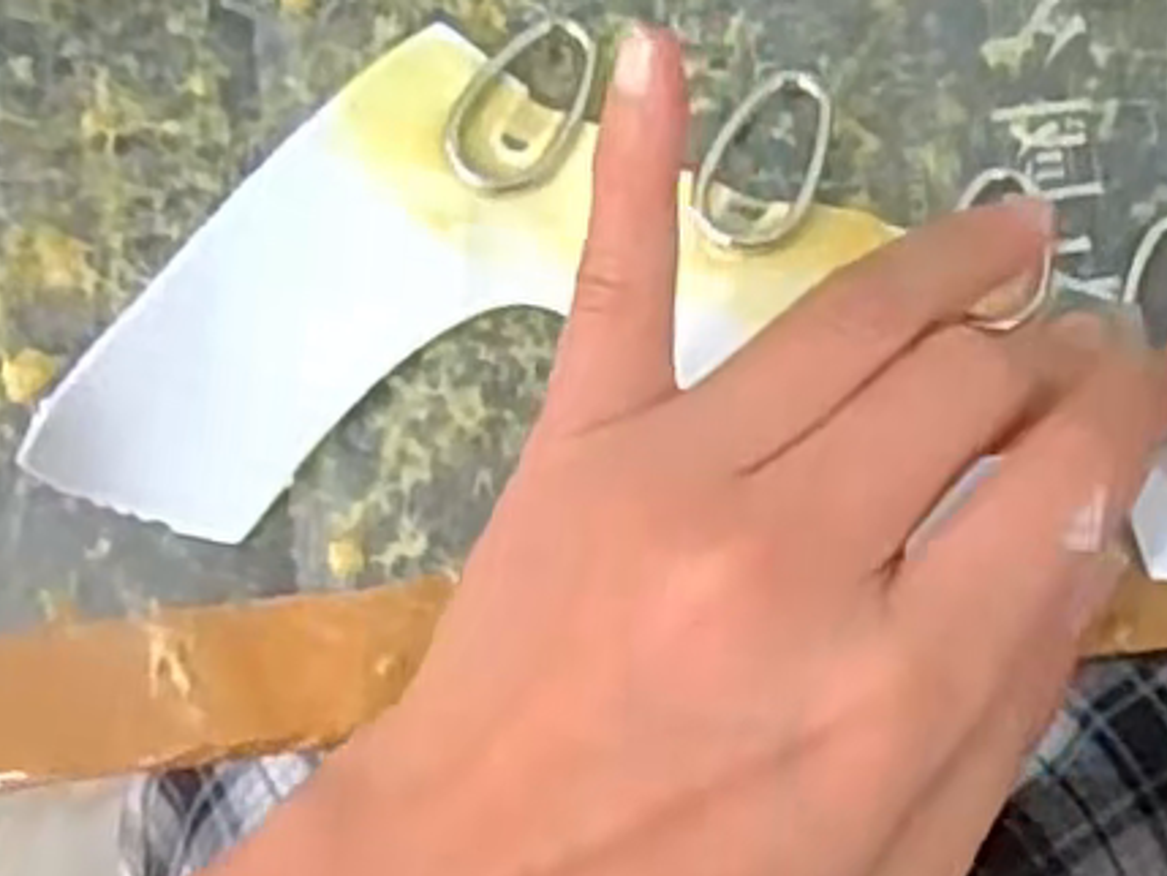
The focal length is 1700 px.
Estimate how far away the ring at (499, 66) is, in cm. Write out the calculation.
Edges: (579, 23), (469, 188)
Actual span ≈ 3.4 cm
Span in the image = √((579 − 469)² + (188 − 23)²) = 198 px
Depth = focal length × actual span ÷ span in the image = 1700 × 3.4 ÷ 198 = 29.2 cm
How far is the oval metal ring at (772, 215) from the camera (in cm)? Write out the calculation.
Edges: (816, 77), (719, 248)
Actual span ≈ 3.3 cm
Span in the image = √((816 − 719)² + (248 − 77)²) = 197 px
Depth = focal length × actual span ÷ span in the image = 1700 × 3.3 ÷ 197 = 28.5 cm
